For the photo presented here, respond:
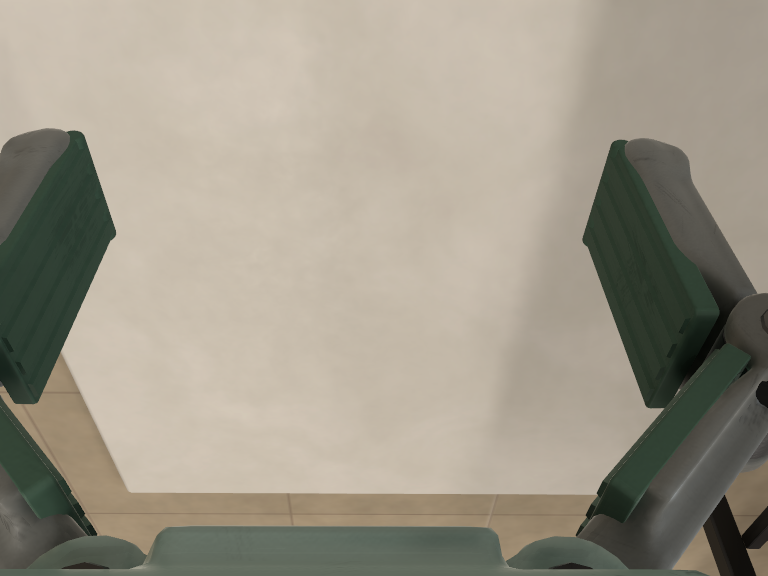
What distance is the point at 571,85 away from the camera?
3.297 feet

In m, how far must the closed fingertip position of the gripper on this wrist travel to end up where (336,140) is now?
0.959

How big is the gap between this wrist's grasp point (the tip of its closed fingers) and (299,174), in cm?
100.0

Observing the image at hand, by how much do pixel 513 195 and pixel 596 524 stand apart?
3.604 feet

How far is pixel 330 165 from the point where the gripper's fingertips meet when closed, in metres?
0.985

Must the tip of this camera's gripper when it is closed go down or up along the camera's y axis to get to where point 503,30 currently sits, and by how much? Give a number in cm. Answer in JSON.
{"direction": "up", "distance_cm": 33.5}

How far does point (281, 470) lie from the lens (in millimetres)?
1774

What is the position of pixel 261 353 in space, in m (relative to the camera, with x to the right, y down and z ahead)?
(-0.257, 0.137, 1.436)

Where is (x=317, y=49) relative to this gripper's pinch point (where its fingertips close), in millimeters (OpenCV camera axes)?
(-87, -314, 827)

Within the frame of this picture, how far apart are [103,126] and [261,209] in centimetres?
27.4

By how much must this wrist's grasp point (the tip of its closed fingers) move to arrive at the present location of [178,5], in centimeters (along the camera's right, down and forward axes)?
(-26.8, -35.7, 78.1)

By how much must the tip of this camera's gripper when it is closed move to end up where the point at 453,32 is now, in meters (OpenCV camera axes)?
(0.102, -0.332, 0.811)

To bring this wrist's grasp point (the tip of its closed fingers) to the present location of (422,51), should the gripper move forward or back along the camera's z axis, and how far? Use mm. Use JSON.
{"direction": "forward", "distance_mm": 831}

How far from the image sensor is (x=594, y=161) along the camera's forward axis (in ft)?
3.610

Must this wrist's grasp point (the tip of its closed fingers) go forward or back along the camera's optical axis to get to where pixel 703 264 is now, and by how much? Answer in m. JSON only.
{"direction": "back", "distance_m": 0.032}

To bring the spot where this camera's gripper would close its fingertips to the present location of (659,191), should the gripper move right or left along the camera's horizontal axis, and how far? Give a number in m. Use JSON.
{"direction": "right", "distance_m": 0.053}

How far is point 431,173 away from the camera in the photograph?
1114mm

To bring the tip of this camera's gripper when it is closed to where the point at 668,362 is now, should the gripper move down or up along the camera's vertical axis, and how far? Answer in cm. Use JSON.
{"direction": "down", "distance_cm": 3.2}

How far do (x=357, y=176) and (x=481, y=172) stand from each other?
0.662 feet

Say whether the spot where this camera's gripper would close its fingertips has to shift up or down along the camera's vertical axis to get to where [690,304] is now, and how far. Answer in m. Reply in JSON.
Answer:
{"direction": "down", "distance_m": 0.023}
